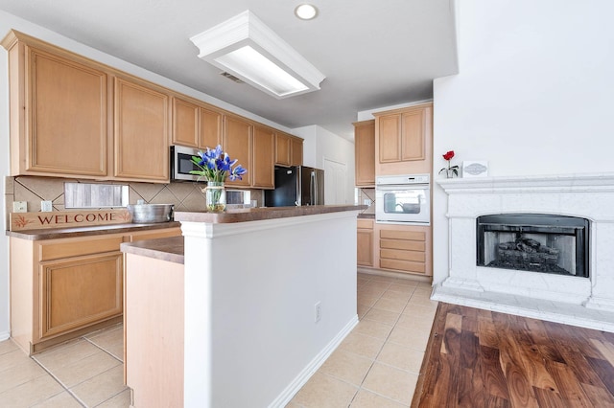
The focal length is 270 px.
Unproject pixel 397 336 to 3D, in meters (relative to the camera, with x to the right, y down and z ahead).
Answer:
(0.73, 1.07, 2.17)

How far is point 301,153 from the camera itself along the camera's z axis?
17.7 ft

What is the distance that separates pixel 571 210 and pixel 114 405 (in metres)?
4.04

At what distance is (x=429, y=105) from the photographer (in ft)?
11.6

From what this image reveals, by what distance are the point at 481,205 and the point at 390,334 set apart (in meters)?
1.91

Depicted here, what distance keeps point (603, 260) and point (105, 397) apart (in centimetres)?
416

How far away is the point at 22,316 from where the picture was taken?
2.00 m

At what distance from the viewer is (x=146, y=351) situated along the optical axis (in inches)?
50.8

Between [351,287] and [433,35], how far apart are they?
237 cm

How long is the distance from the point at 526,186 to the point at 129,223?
4198 millimetres

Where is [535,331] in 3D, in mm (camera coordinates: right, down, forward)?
(1909, 1068, 2258)

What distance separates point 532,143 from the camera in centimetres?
294

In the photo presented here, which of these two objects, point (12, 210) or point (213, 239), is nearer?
point (213, 239)

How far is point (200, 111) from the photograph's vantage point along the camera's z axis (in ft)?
11.1

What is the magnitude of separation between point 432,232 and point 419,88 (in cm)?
192

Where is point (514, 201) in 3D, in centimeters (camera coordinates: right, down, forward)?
(227, -3, 296)

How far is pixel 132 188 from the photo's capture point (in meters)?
2.99

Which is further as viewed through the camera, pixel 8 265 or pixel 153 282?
pixel 8 265

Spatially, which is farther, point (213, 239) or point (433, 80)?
point (433, 80)

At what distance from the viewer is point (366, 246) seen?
4086 millimetres

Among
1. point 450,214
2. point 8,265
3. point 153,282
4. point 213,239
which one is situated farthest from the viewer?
point 450,214

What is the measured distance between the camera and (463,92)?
127 inches

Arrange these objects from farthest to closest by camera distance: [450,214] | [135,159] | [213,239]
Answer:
[450,214], [135,159], [213,239]
